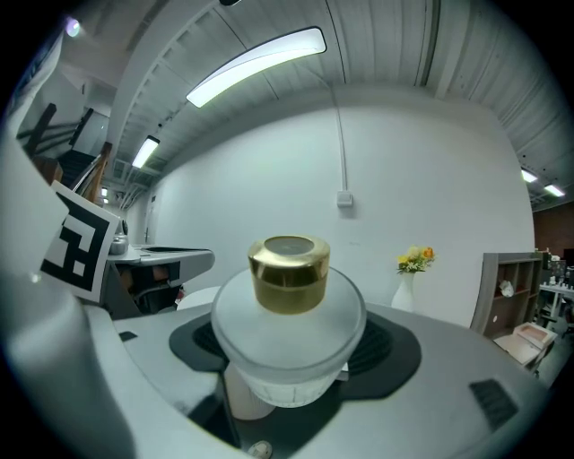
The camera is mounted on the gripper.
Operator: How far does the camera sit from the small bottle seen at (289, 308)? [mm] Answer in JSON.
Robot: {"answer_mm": 67}
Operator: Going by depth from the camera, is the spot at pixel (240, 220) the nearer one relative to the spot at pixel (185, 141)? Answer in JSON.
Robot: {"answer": true}
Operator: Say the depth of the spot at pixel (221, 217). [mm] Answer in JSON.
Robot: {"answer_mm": 1177}
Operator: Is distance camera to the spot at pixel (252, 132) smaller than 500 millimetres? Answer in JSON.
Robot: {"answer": false}
